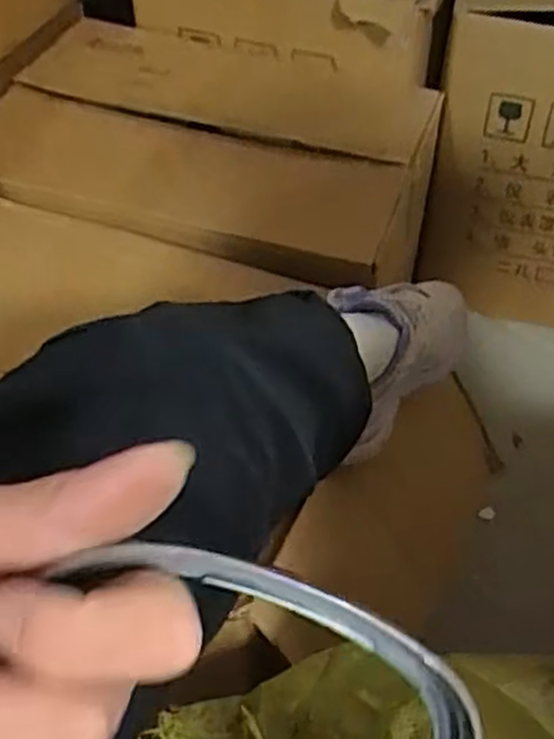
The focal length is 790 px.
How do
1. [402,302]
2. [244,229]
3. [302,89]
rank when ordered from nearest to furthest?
[402,302], [244,229], [302,89]

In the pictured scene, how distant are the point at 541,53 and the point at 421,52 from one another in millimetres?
180

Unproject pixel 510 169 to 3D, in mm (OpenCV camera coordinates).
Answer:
(379, -318, 1286)

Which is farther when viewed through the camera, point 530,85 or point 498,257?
point 498,257

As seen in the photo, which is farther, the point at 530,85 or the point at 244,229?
the point at 530,85

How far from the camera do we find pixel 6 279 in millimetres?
946

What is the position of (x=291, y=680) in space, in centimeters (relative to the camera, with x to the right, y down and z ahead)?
(1.1, 23.1, 56.3)

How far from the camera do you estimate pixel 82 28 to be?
1365 millimetres

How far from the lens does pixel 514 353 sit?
4.854 ft

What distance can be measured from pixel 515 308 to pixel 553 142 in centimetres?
31.0

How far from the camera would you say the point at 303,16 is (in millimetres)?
1286

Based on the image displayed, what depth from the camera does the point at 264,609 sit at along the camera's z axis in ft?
2.025

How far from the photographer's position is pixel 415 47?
4.109 ft

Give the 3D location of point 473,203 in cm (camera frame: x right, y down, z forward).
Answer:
(33.2, -27.5, 134.2)

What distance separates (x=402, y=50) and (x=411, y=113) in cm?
9.0

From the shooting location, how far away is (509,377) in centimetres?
150.7

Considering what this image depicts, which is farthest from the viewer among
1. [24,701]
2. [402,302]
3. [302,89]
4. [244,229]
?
[302,89]

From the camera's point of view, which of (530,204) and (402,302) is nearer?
(402,302)

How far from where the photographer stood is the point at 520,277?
139.6 cm

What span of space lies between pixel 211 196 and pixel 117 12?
2.017 ft

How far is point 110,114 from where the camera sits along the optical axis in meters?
1.195

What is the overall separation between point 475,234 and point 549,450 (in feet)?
1.325

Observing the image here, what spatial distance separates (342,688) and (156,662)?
15.13 inches
